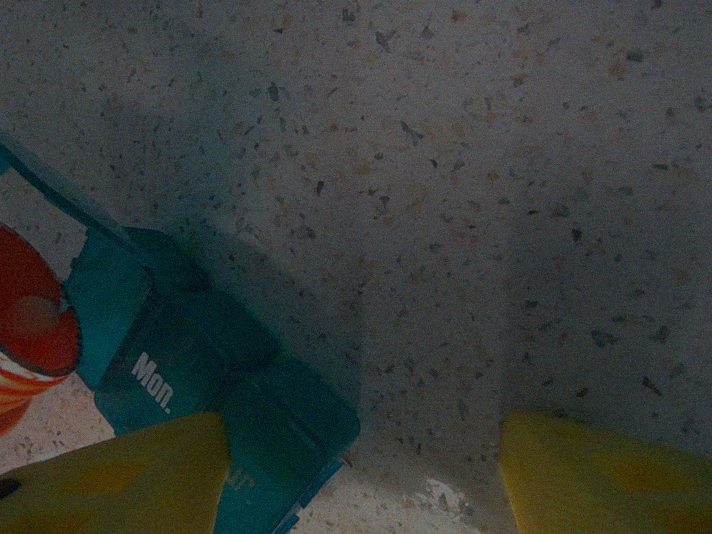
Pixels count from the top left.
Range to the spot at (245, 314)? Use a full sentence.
By my estimate, the spot at (245, 314) is 0.115 m from the camera.
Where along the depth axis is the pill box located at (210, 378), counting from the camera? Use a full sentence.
Seen from the camera, the pill box located at (210, 378) lies at a depth of 0.098 m.
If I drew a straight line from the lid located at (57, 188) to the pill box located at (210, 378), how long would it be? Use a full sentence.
As the crow flies, the lid located at (57, 188) to the pill box located at (210, 378) is 0.053 m.
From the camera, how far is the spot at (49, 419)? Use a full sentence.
The camera is separated from the spot at (49, 419) by 0.155 m.
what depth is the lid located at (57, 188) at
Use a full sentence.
The camera sees the lid located at (57, 188) at a depth of 0.093 m.
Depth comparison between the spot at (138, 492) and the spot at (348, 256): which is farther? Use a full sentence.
Between the spot at (138, 492) and the spot at (348, 256), the more distant from the lens is the spot at (348, 256).
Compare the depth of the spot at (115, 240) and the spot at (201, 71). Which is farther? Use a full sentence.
When the spot at (115, 240) and the spot at (201, 71) are compared by camera distance, the farther is the spot at (201, 71).
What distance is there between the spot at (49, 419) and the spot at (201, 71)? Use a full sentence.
Going straight from the spot at (49, 419) to the spot at (201, 71) covers 0.133 m.
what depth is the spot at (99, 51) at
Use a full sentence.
In this image, the depth of the spot at (99, 51) is roughly 0.141 m.
